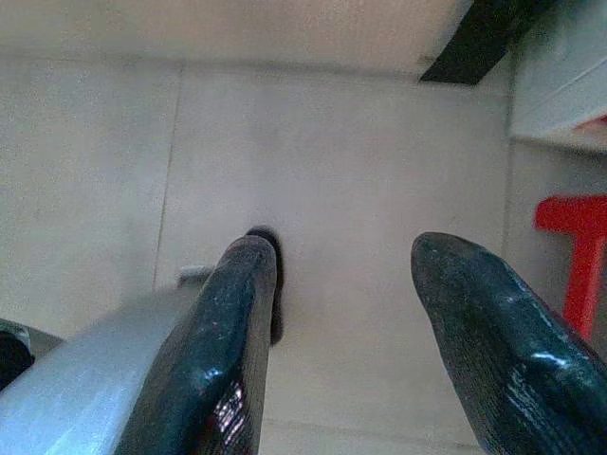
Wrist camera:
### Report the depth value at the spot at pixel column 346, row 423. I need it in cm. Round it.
63 cm.

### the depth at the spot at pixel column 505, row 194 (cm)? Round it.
63 cm.

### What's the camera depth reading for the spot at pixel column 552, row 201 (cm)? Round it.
61 cm.

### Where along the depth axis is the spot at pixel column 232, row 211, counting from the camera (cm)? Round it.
64 cm.

